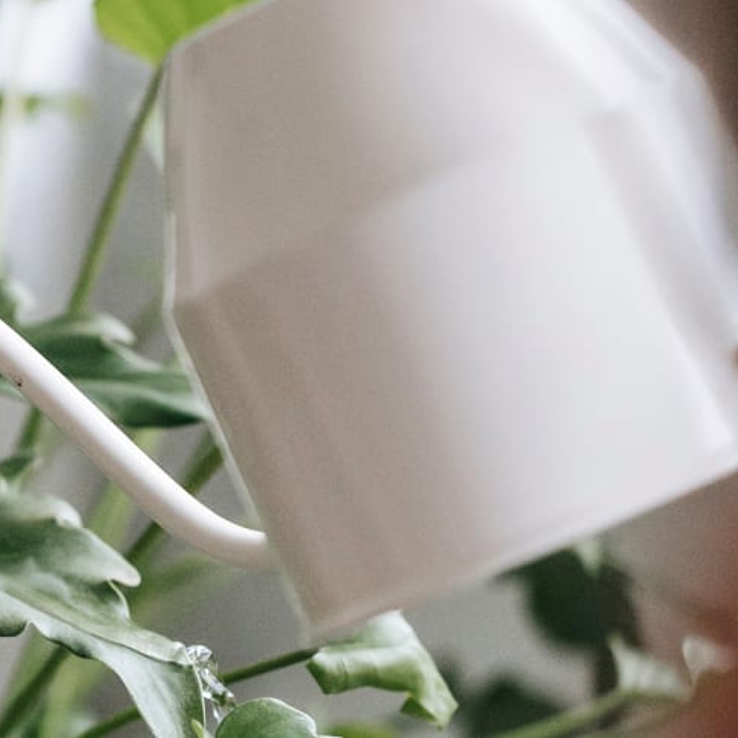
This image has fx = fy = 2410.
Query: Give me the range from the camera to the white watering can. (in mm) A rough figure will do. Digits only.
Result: 507
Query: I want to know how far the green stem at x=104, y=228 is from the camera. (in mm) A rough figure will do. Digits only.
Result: 760
